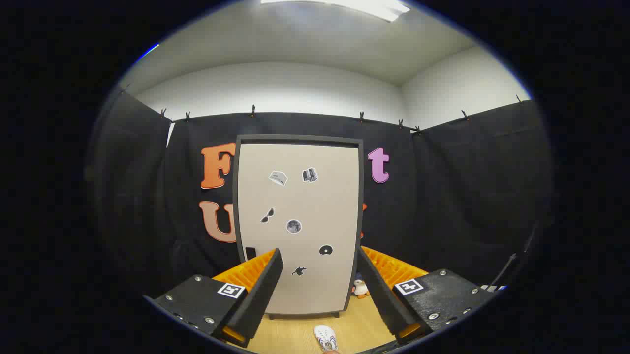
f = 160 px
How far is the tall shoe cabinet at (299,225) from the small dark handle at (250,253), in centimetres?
About 17.5 centimetres
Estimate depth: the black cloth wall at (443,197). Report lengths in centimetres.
About 88.3 centimetres
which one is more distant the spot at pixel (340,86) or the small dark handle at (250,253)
The spot at pixel (340,86)
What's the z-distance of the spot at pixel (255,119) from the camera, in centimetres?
About 96.0 centimetres
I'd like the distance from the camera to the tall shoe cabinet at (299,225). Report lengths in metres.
About 0.439 metres
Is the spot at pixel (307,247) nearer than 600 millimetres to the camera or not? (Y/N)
Y
